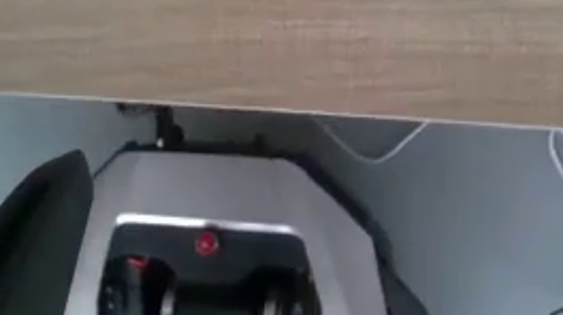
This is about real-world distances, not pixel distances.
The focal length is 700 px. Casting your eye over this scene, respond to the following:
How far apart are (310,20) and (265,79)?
1.44 inches

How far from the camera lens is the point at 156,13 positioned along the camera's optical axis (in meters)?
0.364

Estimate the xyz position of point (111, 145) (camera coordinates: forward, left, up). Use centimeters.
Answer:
(114.4, 27.3, 1.8)

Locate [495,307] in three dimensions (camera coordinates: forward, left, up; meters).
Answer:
(1.075, -0.335, -0.236)

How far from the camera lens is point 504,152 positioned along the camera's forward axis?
1.039m

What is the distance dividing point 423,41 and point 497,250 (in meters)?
0.799

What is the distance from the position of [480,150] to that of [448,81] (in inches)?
29.40

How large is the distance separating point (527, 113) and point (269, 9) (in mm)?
134

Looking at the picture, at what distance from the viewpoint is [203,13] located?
14.10 inches

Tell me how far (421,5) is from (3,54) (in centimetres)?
22.2

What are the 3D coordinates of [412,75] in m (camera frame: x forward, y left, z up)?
(0.337, -0.063, 0.039)

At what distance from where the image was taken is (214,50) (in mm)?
359

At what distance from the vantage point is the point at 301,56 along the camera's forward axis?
1.144ft

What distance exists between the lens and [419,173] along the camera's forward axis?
107.3 centimetres

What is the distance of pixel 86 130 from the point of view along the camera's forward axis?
1155 mm

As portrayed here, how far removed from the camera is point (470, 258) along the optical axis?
1072mm

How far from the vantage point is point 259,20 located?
35.2 centimetres

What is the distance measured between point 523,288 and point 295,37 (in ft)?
2.765
